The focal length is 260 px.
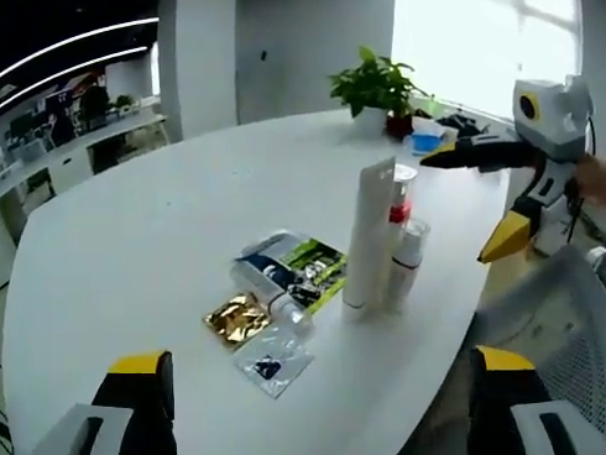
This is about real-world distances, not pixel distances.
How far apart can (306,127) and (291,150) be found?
35.3cm

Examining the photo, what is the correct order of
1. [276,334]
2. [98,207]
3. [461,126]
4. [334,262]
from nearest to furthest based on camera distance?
[276,334]
[334,262]
[98,207]
[461,126]

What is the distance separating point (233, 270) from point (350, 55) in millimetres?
2584

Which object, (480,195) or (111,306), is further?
(480,195)

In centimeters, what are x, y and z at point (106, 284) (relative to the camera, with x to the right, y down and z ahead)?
(-31.5, 8.6, 32.5)

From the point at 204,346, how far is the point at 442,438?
26.9cm

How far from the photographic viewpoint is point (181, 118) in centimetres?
231.9

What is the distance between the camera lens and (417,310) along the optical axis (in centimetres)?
29.6

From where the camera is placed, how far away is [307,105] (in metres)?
2.737

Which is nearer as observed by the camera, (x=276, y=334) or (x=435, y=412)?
(x=435, y=412)

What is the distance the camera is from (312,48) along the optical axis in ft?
7.661

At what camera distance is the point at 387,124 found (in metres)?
1.036

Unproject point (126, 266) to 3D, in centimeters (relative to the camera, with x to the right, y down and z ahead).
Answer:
(-29.5, 6.0, 36.2)

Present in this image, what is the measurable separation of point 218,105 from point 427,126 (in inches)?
96.46

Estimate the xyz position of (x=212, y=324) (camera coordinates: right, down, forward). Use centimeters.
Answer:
(-10.9, 11.4, 28.3)

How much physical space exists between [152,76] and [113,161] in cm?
310.5

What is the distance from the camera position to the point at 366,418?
0.623ft

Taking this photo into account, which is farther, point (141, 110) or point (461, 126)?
point (141, 110)

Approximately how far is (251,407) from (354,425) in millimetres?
98

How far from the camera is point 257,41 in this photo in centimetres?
263.4

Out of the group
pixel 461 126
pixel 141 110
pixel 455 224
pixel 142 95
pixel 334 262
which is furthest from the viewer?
pixel 142 95

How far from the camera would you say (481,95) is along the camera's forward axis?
162.2 cm

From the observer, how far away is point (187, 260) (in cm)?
37.8
